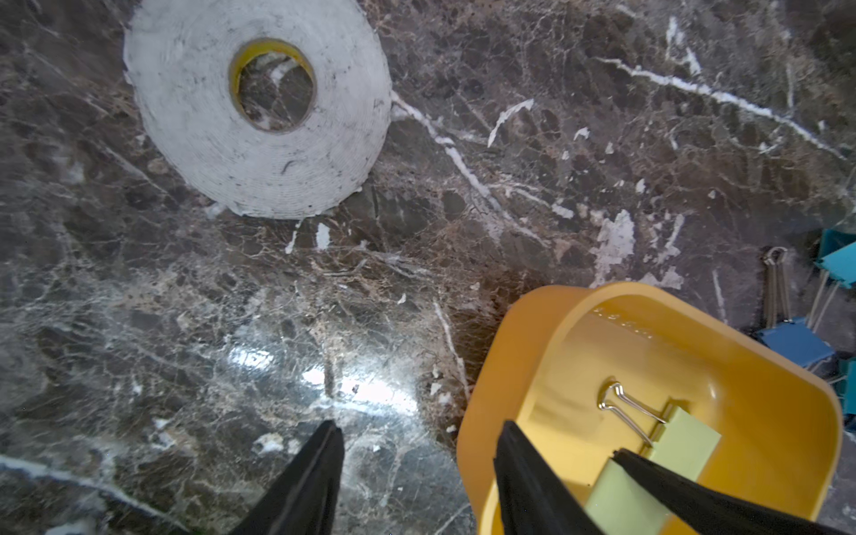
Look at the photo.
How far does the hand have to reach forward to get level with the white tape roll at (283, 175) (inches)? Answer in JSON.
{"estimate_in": 3.7}
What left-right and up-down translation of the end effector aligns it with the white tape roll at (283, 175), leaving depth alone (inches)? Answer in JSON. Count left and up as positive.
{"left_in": 2.8, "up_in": 2.3}
